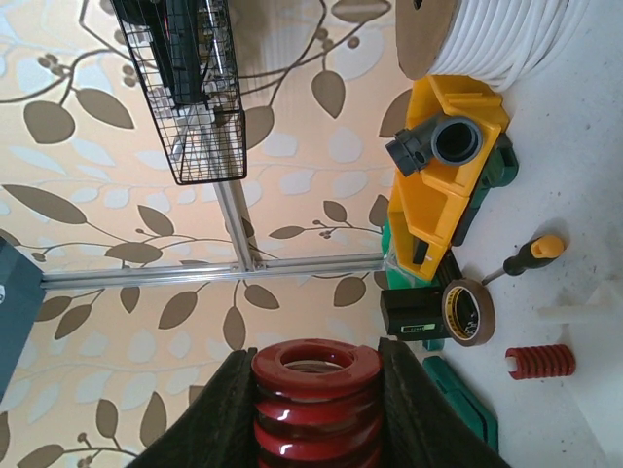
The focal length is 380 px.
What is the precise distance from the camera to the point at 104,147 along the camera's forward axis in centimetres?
63.7

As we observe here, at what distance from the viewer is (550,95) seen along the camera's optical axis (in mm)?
380

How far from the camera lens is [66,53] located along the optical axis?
1.671 feet

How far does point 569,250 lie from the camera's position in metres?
0.366

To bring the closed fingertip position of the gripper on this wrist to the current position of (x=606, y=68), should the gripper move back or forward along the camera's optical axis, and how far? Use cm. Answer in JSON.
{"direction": "forward", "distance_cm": 21.4}

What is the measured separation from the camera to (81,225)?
31.24 inches

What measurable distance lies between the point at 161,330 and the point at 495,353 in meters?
0.699

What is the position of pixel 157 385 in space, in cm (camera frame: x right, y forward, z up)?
(-32.2, 79.8, -32.5)

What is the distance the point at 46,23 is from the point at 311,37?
0.343 m

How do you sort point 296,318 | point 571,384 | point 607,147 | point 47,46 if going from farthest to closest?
point 296,318 > point 47,46 > point 571,384 > point 607,147

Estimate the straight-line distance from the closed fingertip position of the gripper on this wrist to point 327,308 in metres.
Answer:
0.812

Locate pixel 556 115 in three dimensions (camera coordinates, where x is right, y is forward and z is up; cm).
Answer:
(24.8, 37.4, 11.7)

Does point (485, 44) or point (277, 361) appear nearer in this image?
point (277, 361)

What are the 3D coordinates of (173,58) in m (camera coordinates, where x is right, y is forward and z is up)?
(-0.129, 0.358, 0.166)

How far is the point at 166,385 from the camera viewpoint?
798 mm

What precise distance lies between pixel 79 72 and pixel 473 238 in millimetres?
626

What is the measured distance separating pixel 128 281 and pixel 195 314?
7.84 inches

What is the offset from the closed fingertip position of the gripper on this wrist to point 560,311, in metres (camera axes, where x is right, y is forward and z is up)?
(0.203, 0.207, -0.031)

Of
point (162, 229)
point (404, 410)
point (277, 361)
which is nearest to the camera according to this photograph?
point (404, 410)

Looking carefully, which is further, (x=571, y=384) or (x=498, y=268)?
(x=498, y=268)

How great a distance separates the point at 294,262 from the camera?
3.077ft

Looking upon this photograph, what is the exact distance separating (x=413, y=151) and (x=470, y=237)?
181 mm

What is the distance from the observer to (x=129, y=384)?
2.627 feet

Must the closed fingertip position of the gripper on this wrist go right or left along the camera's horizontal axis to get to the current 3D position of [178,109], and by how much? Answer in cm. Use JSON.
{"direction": "left", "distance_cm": 16.8}

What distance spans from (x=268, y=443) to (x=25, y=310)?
3.366 feet

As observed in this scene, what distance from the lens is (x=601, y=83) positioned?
31.6 cm

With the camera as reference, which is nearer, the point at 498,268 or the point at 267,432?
the point at 267,432
